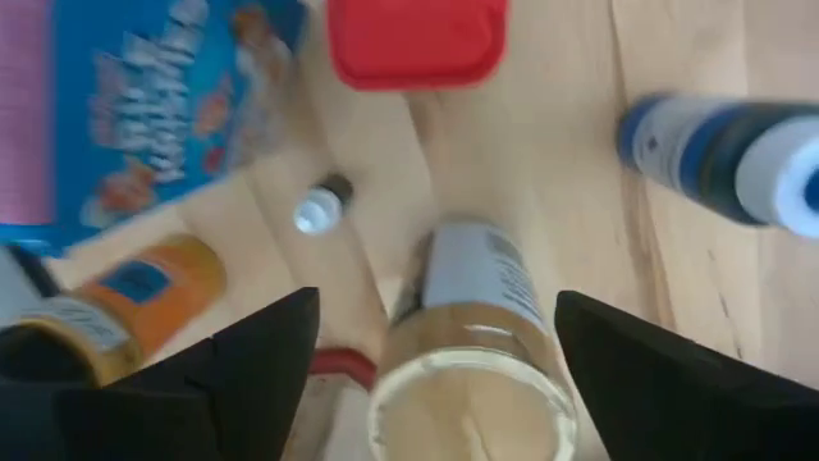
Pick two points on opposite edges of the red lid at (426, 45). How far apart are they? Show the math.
Real size ≈ 4.6 cm
Edge pixels: (329, 45), (504, 45)
Size in the image = 504 - 329 = 175 px
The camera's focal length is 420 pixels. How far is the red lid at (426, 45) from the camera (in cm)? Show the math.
Distance = focal length * real size / size in the image = 420 * 4.6 / 175 = 11.0 cm
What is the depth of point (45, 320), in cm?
15.0
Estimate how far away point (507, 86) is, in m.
0.18
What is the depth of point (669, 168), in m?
0.14
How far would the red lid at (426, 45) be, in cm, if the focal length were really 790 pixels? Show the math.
Distance = focal length * real size / size in the image = 790 * 4.6 / 175 = 20.8 cm
